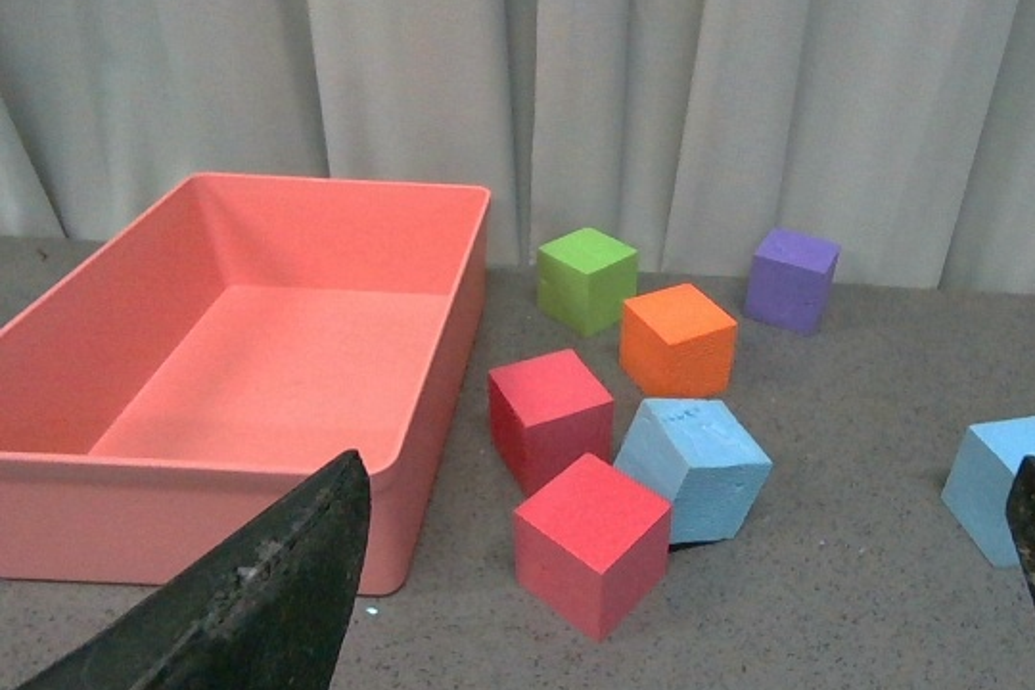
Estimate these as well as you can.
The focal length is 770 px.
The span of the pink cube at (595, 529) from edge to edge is 82 millimeters.
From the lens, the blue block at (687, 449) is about 417 millimeters away.
